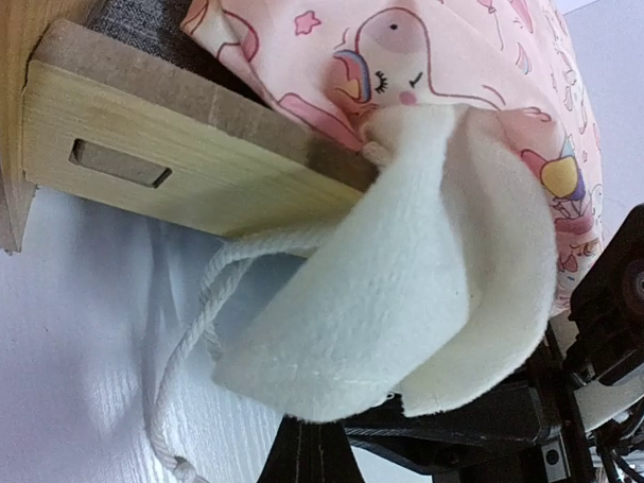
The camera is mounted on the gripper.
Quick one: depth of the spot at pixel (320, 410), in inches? 2.7
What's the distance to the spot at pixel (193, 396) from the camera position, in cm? 13.7
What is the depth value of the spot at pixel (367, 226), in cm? 7.1
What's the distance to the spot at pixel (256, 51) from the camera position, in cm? 6.7
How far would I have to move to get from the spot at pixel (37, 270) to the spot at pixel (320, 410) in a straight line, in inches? 4.5
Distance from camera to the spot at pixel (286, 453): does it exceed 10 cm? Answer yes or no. no
